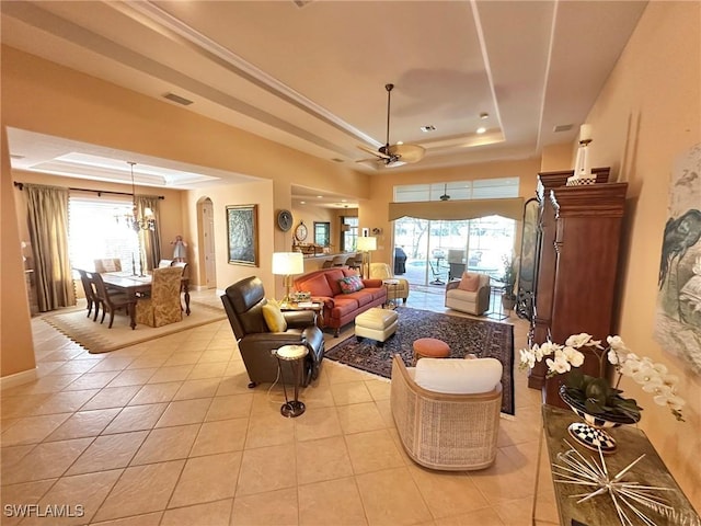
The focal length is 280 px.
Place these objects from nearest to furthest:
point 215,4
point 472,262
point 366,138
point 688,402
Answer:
point 688,402 < point 215,4 < point 366,138 < point 472,262

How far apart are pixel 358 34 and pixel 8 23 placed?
2786 mm

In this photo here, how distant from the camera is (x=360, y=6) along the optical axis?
2.21 m

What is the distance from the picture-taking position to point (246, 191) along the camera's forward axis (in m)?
5.66

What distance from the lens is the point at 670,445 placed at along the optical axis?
4.29 ft

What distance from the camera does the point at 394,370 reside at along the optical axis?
241 cm

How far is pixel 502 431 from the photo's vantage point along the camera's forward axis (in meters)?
2.44

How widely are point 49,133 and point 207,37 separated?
6.07ft

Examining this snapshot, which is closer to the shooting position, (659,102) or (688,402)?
(688,402)

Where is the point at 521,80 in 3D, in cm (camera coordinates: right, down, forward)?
(185, -196, 302)

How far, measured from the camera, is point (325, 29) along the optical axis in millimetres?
2480

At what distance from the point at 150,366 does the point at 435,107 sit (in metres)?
5.19

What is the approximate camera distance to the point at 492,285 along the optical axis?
22.5 feet

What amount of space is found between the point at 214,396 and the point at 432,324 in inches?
141

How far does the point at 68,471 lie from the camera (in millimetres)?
1971

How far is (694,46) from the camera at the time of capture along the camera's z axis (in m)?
1.32

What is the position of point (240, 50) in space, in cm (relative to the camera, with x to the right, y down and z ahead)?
(-111, -213, 282)

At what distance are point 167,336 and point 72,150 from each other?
2.76 metres

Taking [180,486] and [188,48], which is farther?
[188,48]

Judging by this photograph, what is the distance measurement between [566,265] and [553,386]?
1088mm

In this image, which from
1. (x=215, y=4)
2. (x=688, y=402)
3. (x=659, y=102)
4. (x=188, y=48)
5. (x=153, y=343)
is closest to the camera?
(x=688, y=402)

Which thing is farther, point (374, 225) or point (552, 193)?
point (374, 225)

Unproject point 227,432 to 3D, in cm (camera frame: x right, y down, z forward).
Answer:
(-104, 143, 237)
